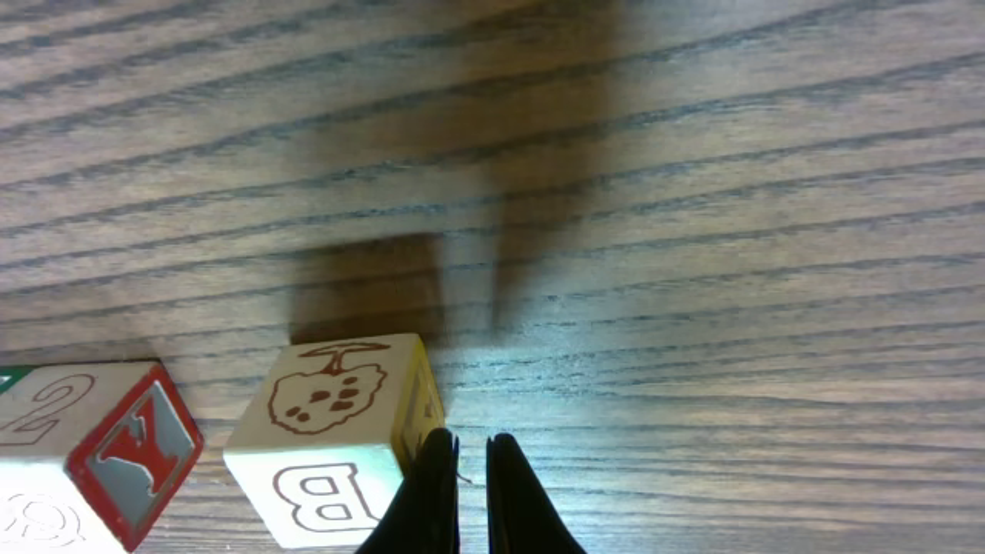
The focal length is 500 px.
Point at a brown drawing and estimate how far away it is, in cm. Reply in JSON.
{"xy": [319, 399], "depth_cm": 9.2}
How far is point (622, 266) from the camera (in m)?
0.097
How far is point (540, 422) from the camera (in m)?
0.119
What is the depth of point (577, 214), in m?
0.092
